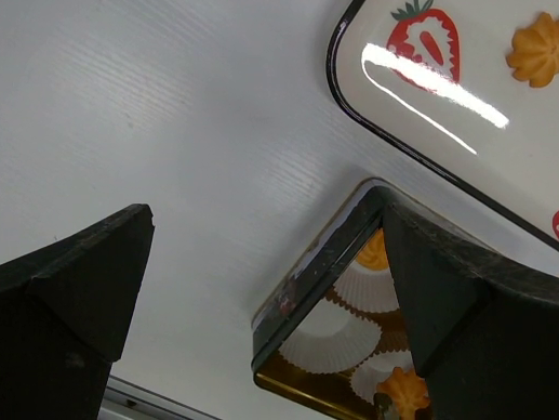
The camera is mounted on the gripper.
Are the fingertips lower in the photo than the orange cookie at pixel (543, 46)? Yes.
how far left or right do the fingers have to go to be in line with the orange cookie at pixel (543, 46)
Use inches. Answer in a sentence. Measured sideways from the fingers, the position of the orange cookie at pixel (543, 46) is 6.9 inches to the right.
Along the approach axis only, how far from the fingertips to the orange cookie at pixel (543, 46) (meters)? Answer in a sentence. The forward offset of the orange cookie at pixel (543, 46) from the gripper's fingertips along the approach axis is 0.150 meters.
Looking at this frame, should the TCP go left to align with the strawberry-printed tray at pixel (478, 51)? no
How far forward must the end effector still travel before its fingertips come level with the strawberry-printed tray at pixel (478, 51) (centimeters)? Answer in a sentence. The approach depth from the fingertips to the strawberry-printed tray at pixel (478, 51) is about 14.7 centimeters.
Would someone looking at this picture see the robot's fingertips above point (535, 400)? Yes.
